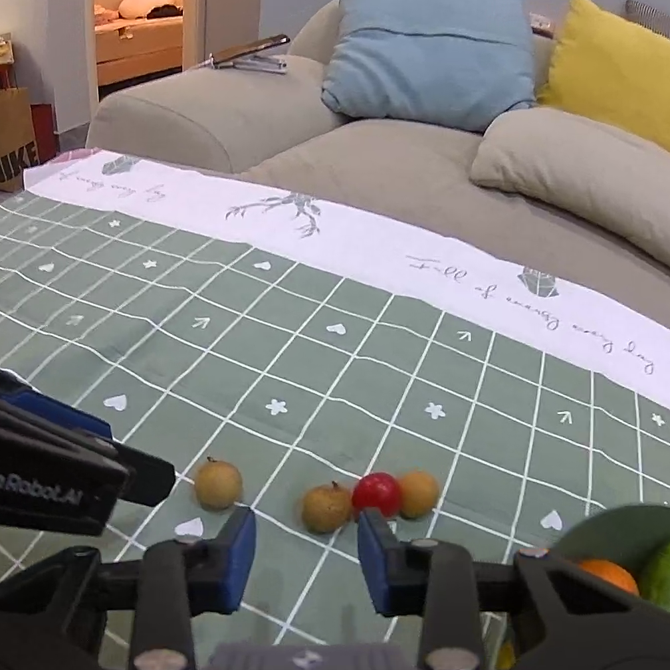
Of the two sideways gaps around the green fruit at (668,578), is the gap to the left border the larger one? yes
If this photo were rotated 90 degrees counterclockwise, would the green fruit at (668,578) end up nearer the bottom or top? top
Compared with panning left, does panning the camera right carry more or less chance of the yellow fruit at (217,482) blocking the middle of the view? less
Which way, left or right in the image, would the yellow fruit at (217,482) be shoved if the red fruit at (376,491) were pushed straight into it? left
